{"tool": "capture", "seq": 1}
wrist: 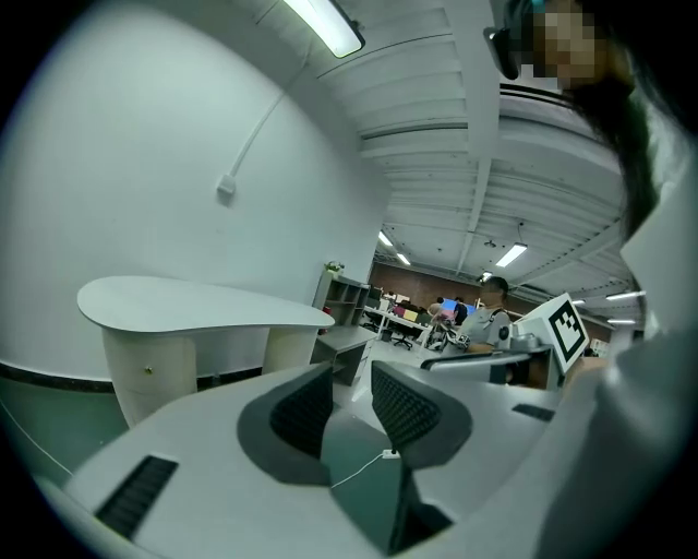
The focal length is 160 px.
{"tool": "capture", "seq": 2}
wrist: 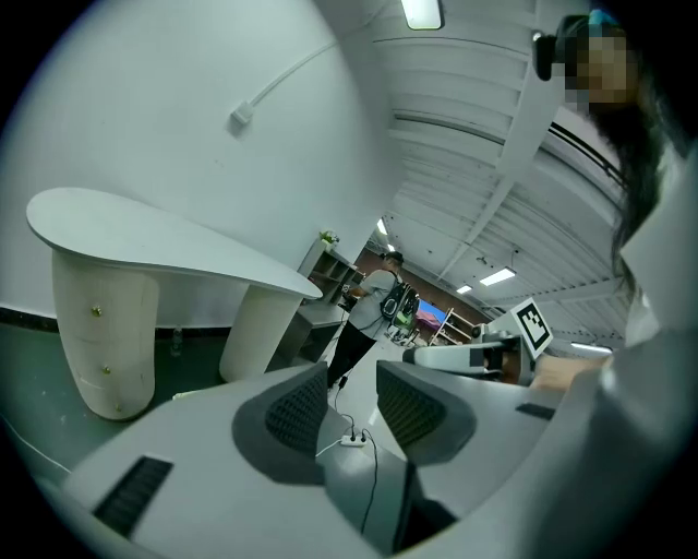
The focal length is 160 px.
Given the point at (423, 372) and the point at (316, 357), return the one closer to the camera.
the point at (423, 372)
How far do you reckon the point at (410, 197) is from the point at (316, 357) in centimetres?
about 282 cm
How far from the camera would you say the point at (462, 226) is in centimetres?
about 230 cm
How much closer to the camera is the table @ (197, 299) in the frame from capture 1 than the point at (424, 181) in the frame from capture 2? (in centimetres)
144 cm
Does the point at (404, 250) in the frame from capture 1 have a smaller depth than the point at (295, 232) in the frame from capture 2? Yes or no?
no
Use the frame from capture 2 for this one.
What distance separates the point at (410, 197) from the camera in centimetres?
about 253 cm
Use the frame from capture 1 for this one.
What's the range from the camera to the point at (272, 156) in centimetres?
about 90 cm
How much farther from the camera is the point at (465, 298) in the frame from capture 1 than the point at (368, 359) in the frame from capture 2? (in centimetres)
177 cm
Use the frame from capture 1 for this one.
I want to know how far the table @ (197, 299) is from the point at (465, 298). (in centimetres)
about 563 cm
